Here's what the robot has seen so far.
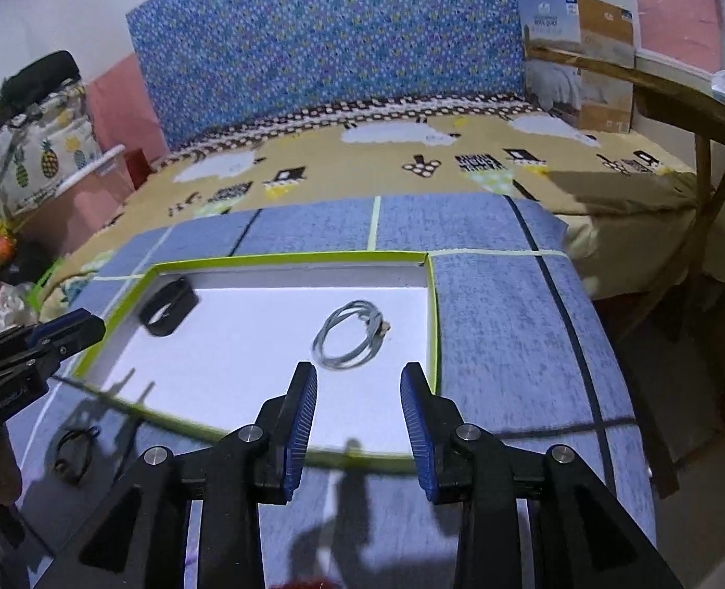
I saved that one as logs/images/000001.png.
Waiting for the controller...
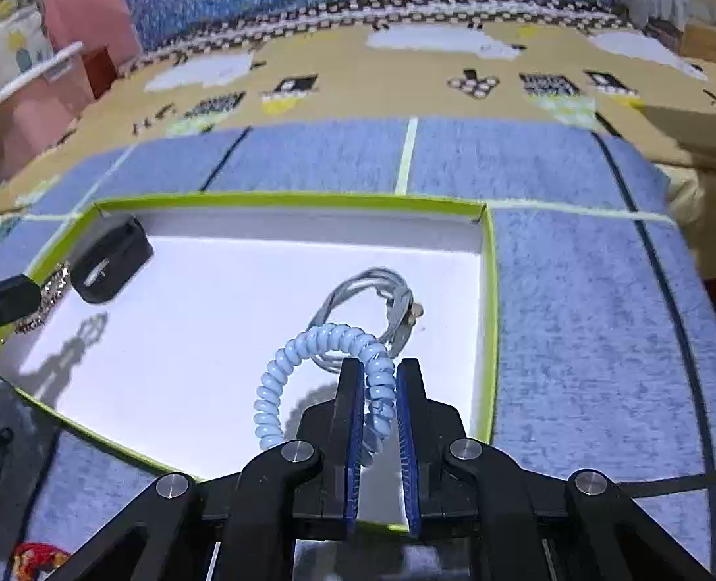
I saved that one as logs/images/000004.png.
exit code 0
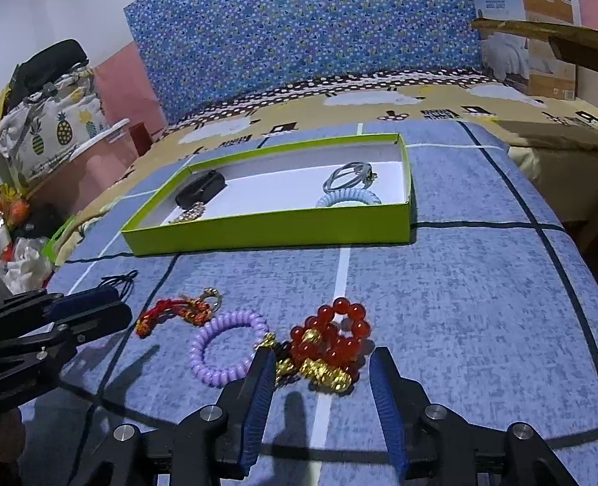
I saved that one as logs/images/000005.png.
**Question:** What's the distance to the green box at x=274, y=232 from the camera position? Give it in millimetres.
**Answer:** ~224 mm

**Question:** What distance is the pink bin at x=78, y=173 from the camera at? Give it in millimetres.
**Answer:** ~928 mm

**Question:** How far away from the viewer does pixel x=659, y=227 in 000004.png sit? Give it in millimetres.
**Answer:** ~202 mm

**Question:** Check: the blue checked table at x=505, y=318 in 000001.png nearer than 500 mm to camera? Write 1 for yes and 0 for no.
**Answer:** 1

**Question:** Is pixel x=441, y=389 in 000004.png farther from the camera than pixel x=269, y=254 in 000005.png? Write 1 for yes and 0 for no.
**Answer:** 0

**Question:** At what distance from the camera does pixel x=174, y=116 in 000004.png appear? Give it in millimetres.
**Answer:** ~606 mm

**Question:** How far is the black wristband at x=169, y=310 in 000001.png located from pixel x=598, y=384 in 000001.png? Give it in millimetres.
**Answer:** ~341 mm

